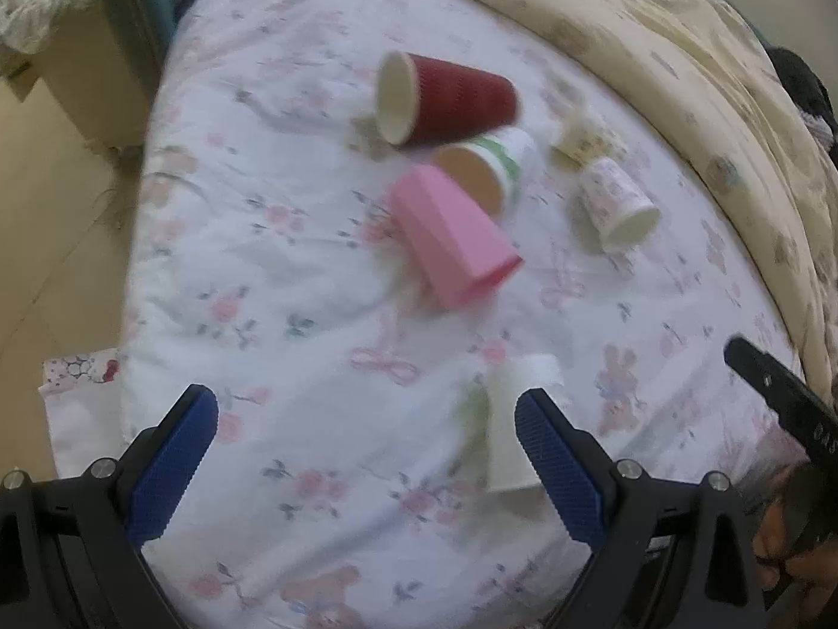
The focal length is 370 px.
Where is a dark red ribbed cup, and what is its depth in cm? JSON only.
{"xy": [427, 100], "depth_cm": 26.2}
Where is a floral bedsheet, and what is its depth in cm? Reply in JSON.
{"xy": [338, 523], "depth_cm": 19.9}
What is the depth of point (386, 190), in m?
0.300
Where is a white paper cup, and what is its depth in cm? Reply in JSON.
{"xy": [624, 216], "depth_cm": 25.0}
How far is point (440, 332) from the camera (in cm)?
26.1
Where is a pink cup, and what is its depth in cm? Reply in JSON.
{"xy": [464, 255], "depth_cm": 22.4}
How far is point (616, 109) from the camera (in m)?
0.363
